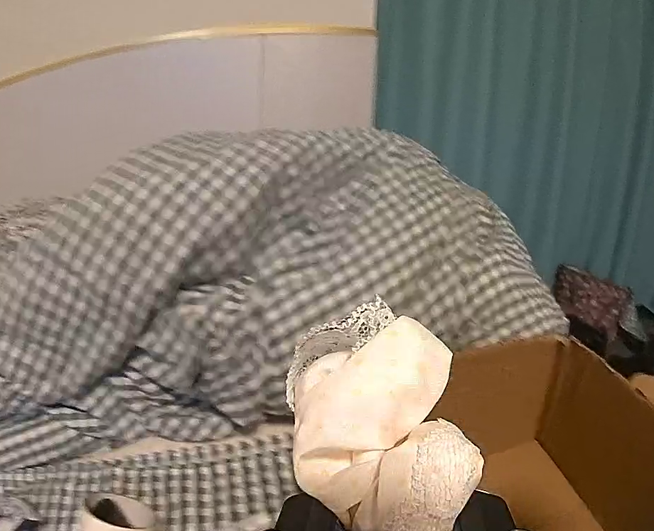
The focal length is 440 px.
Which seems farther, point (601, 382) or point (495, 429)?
point (495, 429)

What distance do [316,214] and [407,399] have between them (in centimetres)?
46.3

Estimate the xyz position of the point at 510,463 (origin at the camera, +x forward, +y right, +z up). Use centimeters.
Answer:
(41.5, 19.9, -21.4)

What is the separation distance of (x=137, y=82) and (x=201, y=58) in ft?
0.632

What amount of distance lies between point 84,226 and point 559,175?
170.0 centimetres

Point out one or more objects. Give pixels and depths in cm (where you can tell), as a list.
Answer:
- rumpled duvet (195, 274): 46.3 cm
- open cardboard box (643, 466): 27.4 cm
- tape roll (119, 527)

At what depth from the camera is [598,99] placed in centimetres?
146.9

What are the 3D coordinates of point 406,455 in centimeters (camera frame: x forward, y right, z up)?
(8.5, 1.6, -4.0)

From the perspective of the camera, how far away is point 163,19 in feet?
3.479

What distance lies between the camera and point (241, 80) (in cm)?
118.2

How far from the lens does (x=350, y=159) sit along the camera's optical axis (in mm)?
577

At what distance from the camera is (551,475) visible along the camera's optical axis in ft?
1.273

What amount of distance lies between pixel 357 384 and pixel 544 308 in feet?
1.783

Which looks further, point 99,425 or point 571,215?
point 571,215

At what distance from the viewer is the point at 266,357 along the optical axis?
45.3 centimetres

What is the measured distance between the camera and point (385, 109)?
1.346 metres

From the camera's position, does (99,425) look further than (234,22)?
No

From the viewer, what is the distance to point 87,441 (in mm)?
471
